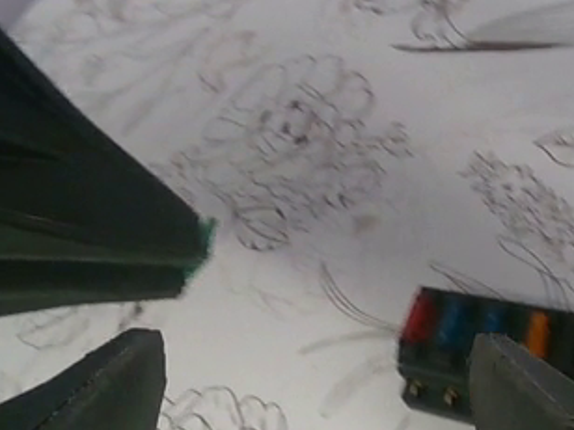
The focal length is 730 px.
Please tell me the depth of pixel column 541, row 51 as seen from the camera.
369 millimeters
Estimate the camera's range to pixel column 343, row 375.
320 millimeters
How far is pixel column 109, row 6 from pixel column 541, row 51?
373 millimeters
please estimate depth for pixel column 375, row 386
309 millimeters
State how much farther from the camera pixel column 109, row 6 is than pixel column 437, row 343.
342 millimeters
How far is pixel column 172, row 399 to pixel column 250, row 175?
133 millimeters
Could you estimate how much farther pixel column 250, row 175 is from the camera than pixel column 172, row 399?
62 millimeters
